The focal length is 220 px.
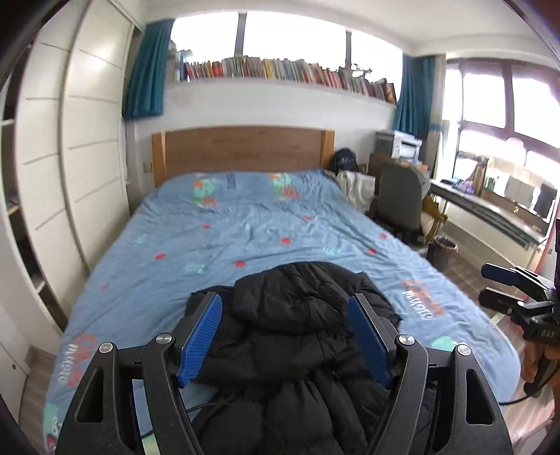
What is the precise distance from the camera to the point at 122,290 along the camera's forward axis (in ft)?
1.832

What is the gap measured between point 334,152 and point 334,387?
1871mm

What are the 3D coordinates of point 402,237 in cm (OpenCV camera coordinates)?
(87.8, -0.4, 142.4)

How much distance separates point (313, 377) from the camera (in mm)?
356

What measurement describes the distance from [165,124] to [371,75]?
2.068m

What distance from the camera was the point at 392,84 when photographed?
1.570 metres

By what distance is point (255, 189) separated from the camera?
1.435 m

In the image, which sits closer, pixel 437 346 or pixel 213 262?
pixel 437 346

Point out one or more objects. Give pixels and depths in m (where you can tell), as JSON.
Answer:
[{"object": "blue bed", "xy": [244, 234], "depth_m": 0.960}, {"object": "black puffer jacket", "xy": [298, 315], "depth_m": 0.415}, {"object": "grey chair", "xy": [399, 207], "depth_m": 1.387}, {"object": "wooden headboard", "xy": [242, 150], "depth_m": 1.624}, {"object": "desk", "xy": [490, 209]}, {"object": "bin", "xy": [442, 253], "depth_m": 1.476}]

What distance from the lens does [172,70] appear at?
117.0 centimetres

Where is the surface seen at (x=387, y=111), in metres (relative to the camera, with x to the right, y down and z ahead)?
(1.071, -1.310, 1.750)

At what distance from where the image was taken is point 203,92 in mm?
1362

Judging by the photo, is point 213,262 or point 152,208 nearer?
point 213,262

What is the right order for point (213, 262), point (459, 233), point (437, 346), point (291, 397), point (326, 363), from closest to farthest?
point (291, 397) → point (326, 363) → point (437, 346) → point (213, 262) → point (459, 233)

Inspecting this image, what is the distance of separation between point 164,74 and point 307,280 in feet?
6.154

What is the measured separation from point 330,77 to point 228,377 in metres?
2.152

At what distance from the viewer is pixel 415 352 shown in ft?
0.205

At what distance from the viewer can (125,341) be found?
1.314ft
